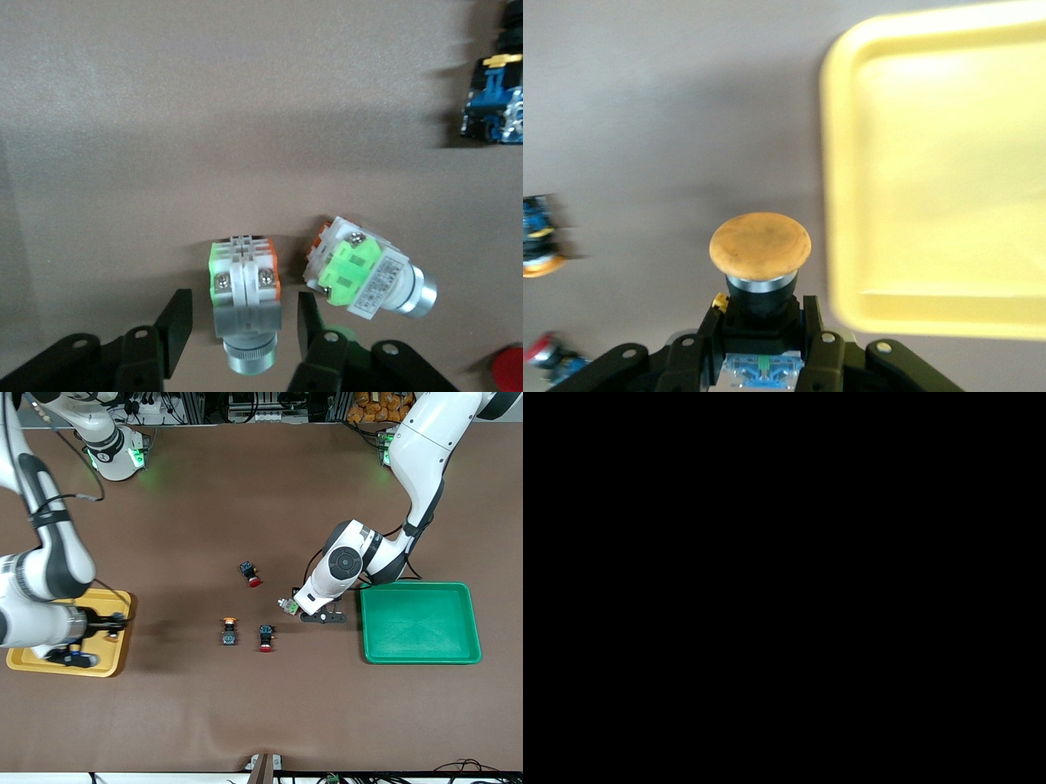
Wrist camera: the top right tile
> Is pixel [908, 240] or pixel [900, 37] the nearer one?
For pixel [908, 240] versus pixel [900, 37], closer to the camera is pixel [900, 37].
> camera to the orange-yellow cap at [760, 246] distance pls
The distance between the lens and the orange-yellow cap at [760, 246] is 12.0 centimetres.
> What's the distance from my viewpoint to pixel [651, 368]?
Seen from the camera, pixel [651, 368] lies at a depth of 10.8 centimetres.
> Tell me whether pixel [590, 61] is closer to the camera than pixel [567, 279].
yes
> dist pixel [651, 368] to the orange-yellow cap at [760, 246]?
Measured in 3D, the distance from pixel [651, 368] to the orange-yellow cap at [760, 246] is 5.6 centimetres.
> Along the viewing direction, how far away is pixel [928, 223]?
The picture puts pixel [928, 223] at a depth of 27.8 centimetres.
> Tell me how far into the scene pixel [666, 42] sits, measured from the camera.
The camera sees pixel [666, 42] at a depth of 24.8 centimetres.
